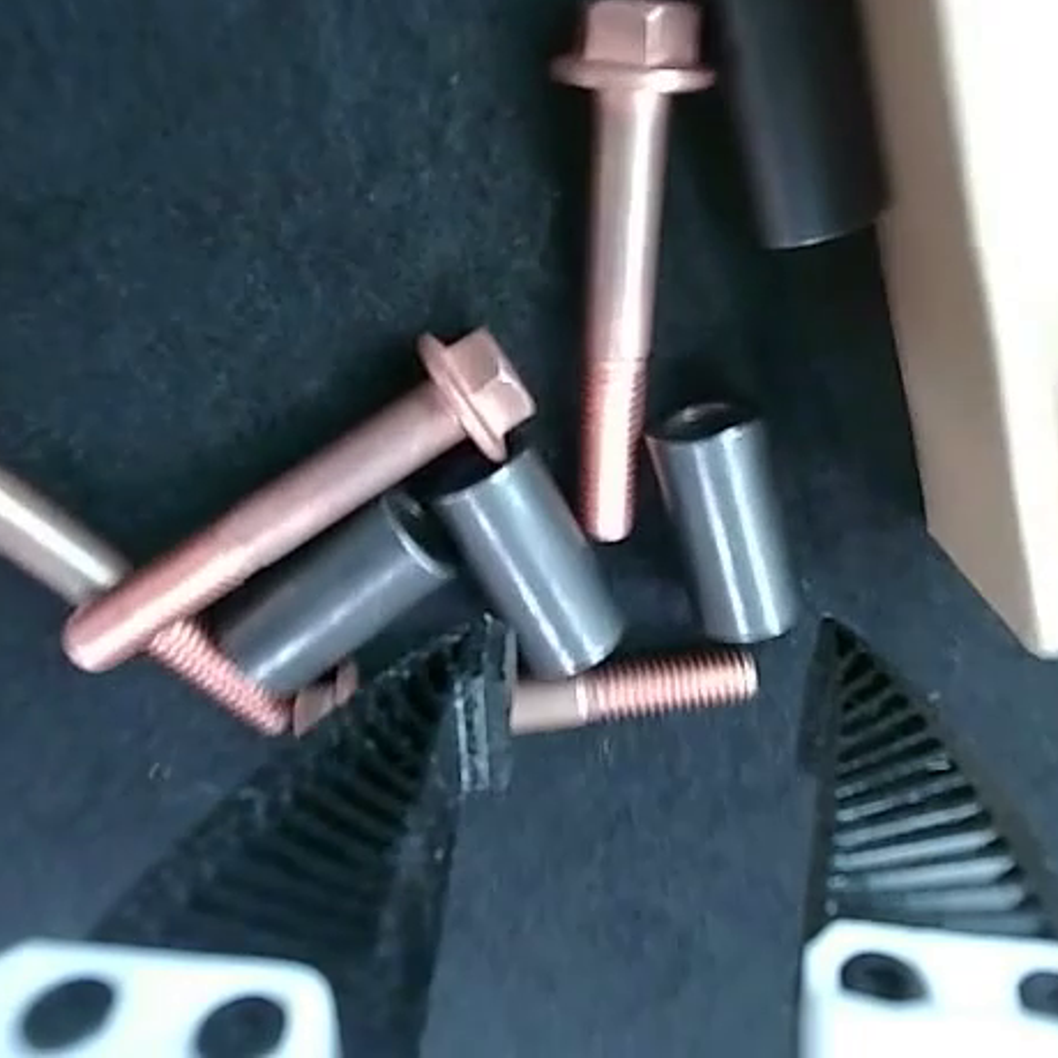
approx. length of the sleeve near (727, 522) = 4.0 centimeters
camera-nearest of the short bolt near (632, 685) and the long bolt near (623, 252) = the long bolt
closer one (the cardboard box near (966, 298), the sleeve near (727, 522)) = the cardboard box
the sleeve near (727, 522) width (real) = 1.7 centimeters
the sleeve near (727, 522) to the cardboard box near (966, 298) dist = 5.2 centimeters
